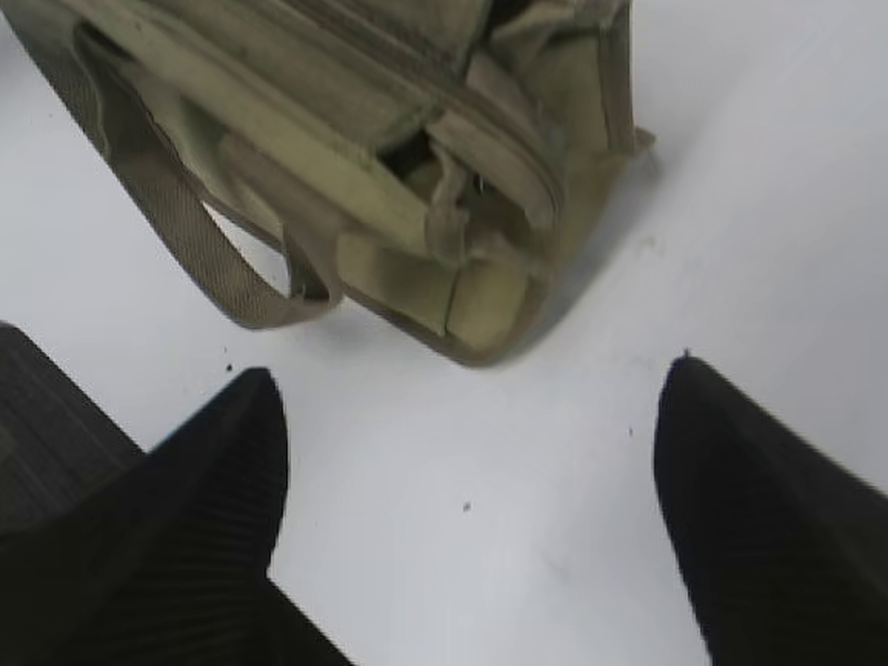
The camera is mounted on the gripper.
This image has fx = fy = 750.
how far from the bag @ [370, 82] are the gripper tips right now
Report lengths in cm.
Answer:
17.1 cm.
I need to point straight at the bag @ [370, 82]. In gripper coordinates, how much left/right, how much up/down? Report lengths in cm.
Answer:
Left by 3.2 cm and up by 2.4 cm.
